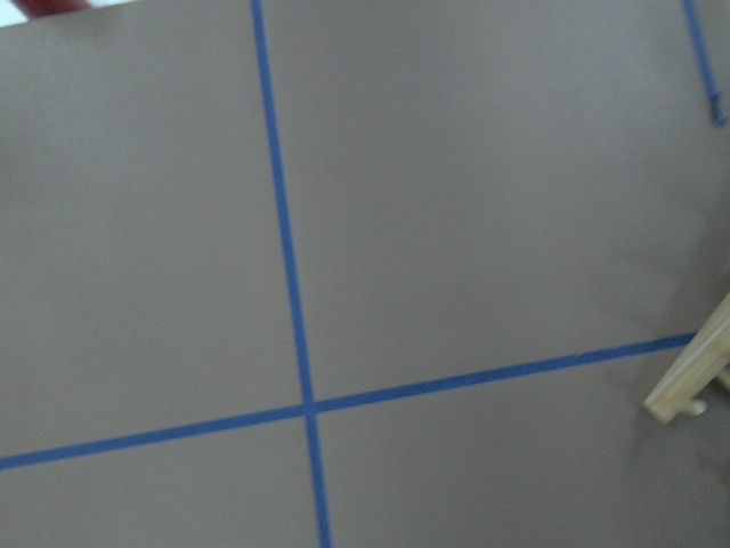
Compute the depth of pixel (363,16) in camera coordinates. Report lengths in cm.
46.8 centimetres.

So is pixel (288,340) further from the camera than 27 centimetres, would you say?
Yes.

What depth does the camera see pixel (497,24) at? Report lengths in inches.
18.2 inches.

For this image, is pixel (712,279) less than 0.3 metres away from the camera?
No.

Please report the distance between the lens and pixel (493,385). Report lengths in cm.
43.2 centimetres.

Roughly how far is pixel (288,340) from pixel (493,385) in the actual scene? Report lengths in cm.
17.3 centimetres.

